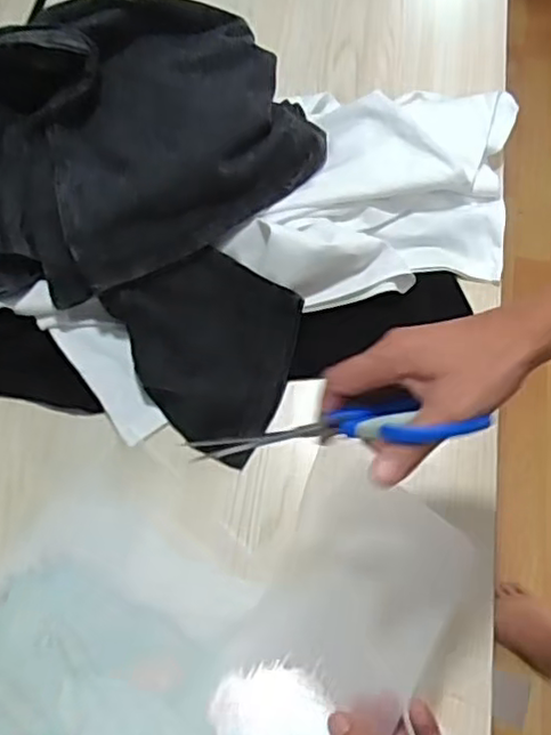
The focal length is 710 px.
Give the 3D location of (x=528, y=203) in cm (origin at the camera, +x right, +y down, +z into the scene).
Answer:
(58.4, -38.1, 151.5)

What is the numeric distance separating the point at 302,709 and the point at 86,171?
0.518 metres

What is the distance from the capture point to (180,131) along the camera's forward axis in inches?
26.78

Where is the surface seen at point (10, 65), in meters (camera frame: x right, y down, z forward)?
(-0.247, -0.296, 0.708)

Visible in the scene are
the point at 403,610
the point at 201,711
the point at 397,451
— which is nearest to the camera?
the point at 397,451

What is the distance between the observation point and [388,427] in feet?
1.375

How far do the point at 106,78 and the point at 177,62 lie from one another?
93 mm

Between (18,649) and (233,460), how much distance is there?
0.225m

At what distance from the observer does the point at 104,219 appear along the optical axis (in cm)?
67.7

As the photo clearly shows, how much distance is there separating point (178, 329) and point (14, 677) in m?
0.312

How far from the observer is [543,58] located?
162.7 cm

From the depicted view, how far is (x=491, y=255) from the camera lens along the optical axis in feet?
2.352

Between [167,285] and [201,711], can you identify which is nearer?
[201,711]

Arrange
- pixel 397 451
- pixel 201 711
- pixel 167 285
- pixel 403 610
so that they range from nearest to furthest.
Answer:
pixel 397 451
pixel 403 610
pixel 201 711
pixel 167 285

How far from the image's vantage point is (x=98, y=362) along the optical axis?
721mm

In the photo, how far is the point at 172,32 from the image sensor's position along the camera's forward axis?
72.4 centimetres

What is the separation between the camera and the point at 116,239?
2.211 ft

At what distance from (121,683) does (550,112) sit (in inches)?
59.98

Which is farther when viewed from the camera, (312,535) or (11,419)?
(11,419)

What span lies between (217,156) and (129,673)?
458mm

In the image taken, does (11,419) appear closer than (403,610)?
No

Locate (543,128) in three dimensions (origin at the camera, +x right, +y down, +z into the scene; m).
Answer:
(0.650, -0.583, 1.576)

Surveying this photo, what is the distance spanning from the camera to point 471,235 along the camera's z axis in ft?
2.368
